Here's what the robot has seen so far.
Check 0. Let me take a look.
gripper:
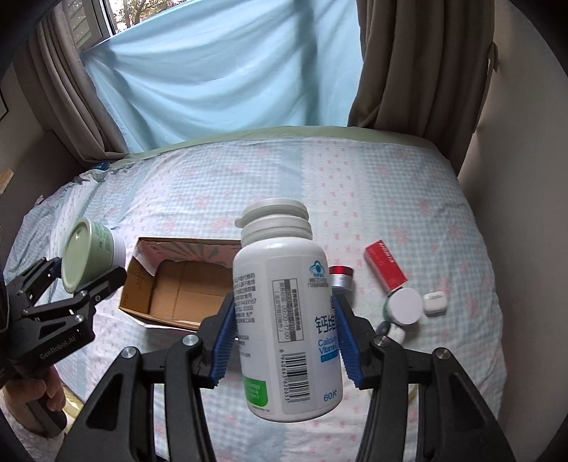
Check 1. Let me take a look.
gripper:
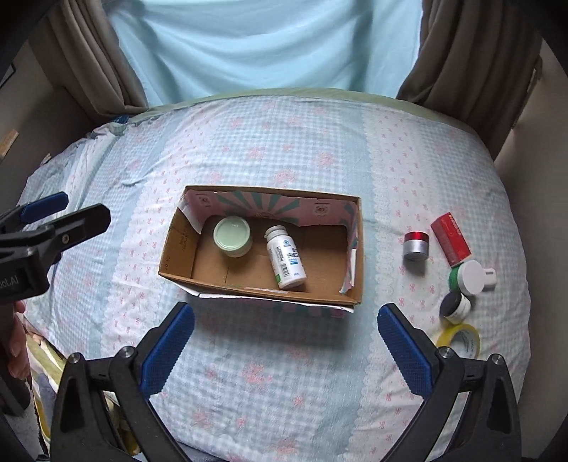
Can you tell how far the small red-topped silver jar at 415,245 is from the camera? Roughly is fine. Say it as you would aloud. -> Thirty-four centimetres.
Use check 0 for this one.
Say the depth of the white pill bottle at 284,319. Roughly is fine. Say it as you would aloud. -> Eight centimetres.
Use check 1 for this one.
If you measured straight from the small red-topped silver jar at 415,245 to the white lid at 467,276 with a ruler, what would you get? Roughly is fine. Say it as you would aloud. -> Thirteen centimetres.
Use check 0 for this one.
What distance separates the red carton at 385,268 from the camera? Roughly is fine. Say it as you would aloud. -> Thirty-nine centimetres.
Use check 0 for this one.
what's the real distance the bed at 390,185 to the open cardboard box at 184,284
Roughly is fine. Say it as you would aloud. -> Fifty-eight centimetres.
